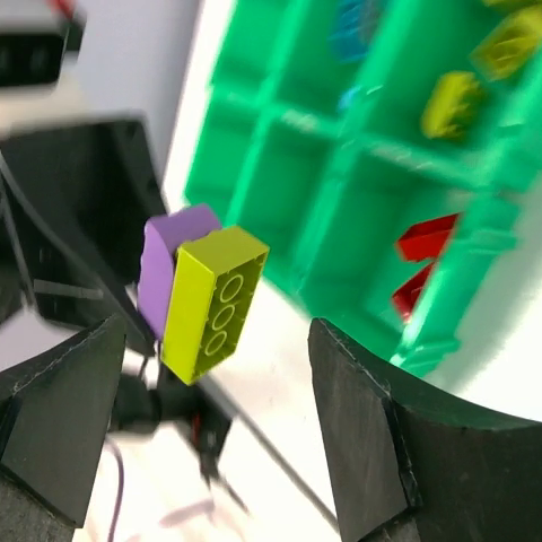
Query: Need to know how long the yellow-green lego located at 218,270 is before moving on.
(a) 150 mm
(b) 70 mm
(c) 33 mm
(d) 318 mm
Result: b
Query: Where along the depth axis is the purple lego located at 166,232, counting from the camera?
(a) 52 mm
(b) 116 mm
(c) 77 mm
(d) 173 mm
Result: d
